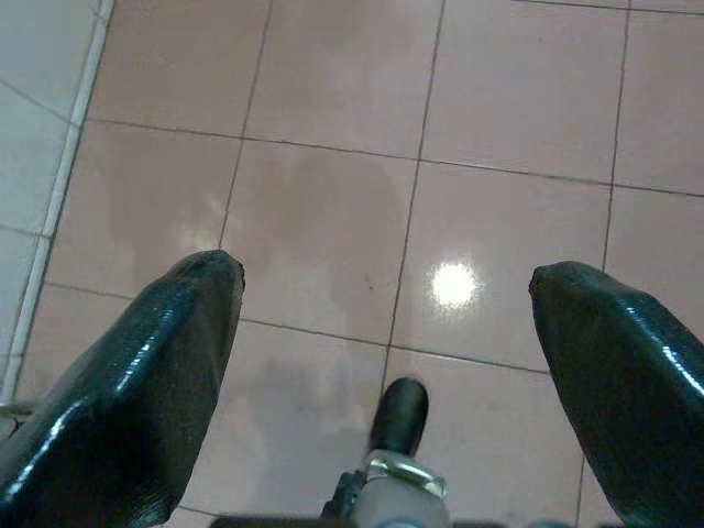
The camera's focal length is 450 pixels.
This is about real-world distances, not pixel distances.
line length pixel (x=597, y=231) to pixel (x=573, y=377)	0.678 meters
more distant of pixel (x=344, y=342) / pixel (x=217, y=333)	Pixel (x=344, y=342)
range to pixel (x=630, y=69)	0.710 meters
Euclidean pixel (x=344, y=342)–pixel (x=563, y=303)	0.625 meters
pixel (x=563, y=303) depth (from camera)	0.086 meters
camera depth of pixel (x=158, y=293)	0.072 meters
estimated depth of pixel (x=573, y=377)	0.084 meters
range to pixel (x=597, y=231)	0.673 meters
